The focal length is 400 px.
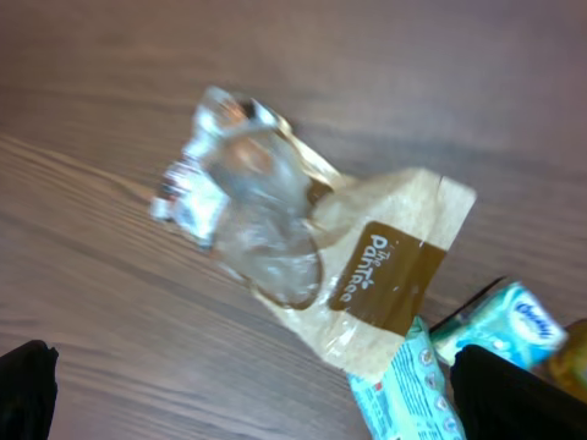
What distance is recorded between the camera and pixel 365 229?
0.265 meters

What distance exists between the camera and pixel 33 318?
0.373m

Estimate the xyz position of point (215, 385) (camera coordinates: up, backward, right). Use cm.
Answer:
(-14.9, -35.1, -7.0)

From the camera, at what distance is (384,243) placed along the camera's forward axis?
0.273 m

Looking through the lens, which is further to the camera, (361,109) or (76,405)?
(76,405)

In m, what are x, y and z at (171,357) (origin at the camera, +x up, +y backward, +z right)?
(-0.126, -0.355, -0.111)

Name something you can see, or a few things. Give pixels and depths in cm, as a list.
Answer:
- snack bag [367, 264]: 27.4 cm

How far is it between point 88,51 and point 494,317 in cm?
39.5

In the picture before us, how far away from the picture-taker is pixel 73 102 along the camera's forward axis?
347 millimetres

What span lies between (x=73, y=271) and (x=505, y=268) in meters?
0.372

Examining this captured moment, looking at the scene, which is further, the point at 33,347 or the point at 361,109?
the point at 361,109

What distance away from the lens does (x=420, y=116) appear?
30.7 cm

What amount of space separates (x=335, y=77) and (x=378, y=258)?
5.72 inches

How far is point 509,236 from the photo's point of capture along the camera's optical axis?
0.306 metres

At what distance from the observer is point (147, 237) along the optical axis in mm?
348

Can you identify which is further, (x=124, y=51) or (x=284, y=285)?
(x=124, y=51)

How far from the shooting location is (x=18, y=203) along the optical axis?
0.365 metres

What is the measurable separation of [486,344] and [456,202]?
0.104 meters
